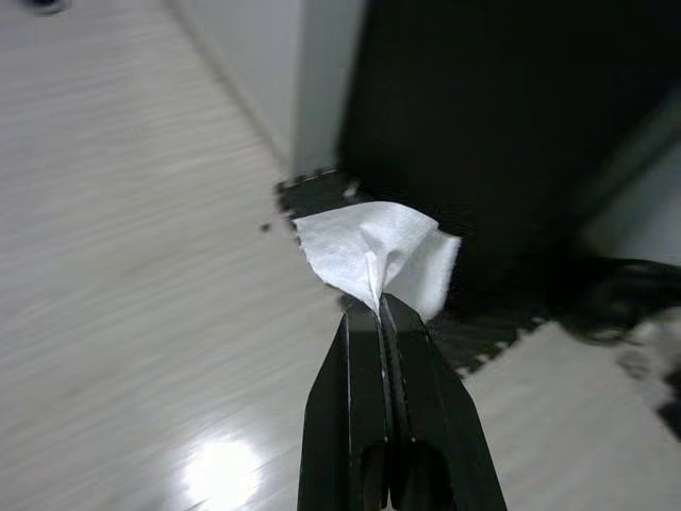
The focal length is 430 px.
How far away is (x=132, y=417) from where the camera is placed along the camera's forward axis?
78.6cm

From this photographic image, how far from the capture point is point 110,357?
0.823 m

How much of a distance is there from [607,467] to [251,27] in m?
1.114

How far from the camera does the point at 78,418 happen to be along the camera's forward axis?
31.28 inches

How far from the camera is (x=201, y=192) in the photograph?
101.3 cm

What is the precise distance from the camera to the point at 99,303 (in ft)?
2.819

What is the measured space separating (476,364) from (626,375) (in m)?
0.314

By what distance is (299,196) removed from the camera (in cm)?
102.3

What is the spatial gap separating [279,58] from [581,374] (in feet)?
2.884

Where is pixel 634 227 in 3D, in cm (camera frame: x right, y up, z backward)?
(60.1, 5.1, -89.3)

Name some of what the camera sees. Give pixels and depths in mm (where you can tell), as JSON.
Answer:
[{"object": "dark foam mat", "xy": [320, 195], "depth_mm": 1029}, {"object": "floor", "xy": [129, 267], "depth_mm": 894}, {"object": "white tissue", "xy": [376, 253]}]

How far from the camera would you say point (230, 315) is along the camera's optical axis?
33.78 inches

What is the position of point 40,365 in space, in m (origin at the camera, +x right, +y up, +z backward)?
(-0.578, -0.217, -0.820)

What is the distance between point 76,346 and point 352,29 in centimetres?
80.5

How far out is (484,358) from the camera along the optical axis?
0.852 metres
